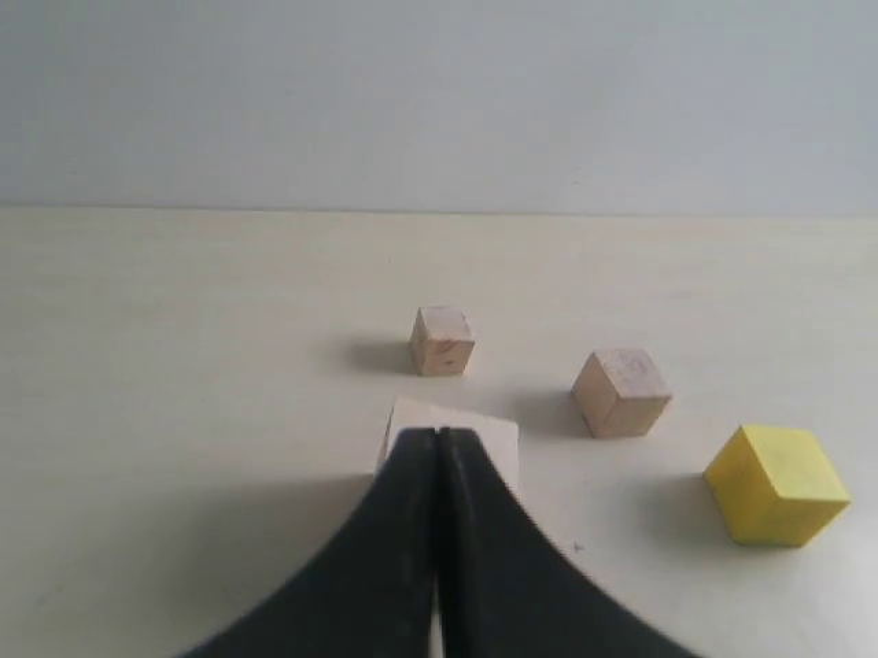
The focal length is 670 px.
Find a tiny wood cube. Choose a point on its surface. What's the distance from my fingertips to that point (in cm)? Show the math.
Where the fingertips would meet: pixel (445, 478), depth ≈ 12.0 cm
Tiny wood cube: pixel (620, 391), depth ≈ 51.5 cm
Ahead = object depth - fingertip depth = 51.5 - 12.0 = 39.5 cm
Right of the fingertips ≈ 13.9 cm
Down from the fingertips ≈ 3.9 cm
Total distance = √(ahead² + right² + down²) = √(39.5² + 13.9² + 3.9²) = 42.1 cm
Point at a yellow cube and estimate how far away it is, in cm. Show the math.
Position in the image: (778, 490)
Opposite edges: (740, 427), (805, 542)
Apparent span = √((805 - 740)² + (542 - 427)²) = 132 px
True span ≈ 9.5 cm
Distance = focal length × true span / apparent span = 670 × 9.5 / 132 = 48.2 cm
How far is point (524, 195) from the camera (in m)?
0.75
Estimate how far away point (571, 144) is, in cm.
72.7
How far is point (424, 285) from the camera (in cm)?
63.8
